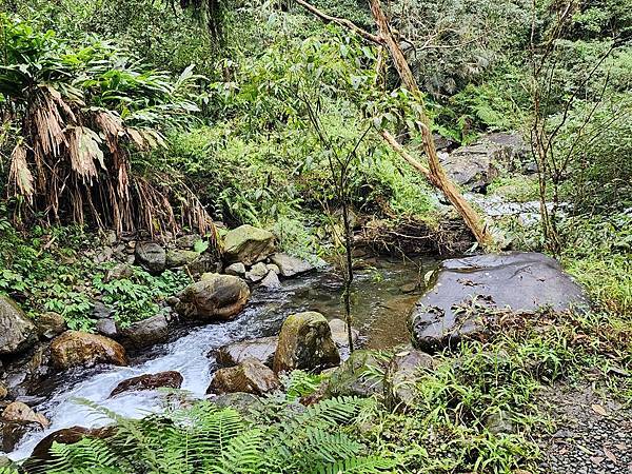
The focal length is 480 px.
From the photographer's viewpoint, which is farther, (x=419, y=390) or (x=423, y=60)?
(x=423, y=60)

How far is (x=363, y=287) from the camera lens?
745 centimetres

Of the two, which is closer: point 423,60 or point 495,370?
point 495,370

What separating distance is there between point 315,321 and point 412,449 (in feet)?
8.41

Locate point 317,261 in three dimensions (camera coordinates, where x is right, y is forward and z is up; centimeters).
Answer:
(3, 827, -42)

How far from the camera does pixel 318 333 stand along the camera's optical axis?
4906 mm

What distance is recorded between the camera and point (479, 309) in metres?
3.68

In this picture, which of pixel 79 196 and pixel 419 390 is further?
pixel 79 196

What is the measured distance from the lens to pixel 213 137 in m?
7.63

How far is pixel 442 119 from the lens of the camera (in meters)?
16.8

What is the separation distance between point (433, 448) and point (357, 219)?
714 cm

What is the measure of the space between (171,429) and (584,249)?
13.9 ft

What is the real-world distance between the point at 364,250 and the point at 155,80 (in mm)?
4545

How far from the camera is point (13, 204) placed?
6328mm

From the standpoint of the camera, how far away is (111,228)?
23.1ft

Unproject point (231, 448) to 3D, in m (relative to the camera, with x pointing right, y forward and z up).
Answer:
(-0.36, 2.05, -0.89)

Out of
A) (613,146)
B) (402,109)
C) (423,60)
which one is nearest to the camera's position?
(402,109)

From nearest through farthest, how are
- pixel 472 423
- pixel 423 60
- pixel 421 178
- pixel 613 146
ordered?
pixel 472 423
pixel 613 146
pixel 421 178
pixel 423 60

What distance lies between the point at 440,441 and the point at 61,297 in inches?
198

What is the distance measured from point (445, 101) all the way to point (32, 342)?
15.0 m

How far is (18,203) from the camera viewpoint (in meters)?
6.11

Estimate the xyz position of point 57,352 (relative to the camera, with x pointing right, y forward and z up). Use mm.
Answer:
(-2754, 5152, -1228)

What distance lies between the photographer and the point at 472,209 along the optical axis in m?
6.67
